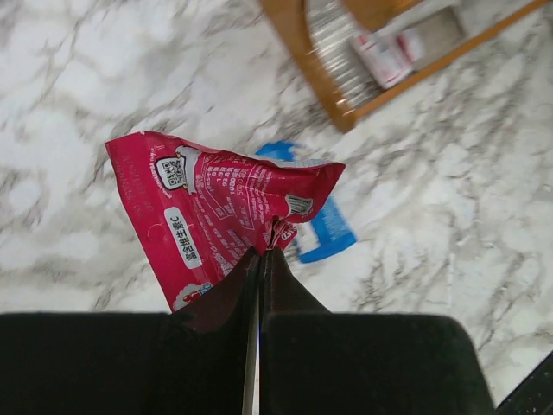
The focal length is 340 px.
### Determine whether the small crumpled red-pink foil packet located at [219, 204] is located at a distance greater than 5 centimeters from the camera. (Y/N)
Y.

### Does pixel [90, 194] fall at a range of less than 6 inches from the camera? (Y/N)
N.

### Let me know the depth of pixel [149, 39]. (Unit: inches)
~13.9 inches.

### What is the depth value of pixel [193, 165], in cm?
~13.1 centimeters.

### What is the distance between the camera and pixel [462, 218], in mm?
~391 millimeters.

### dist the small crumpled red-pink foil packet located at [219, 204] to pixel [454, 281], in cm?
~35.2 centimeters.

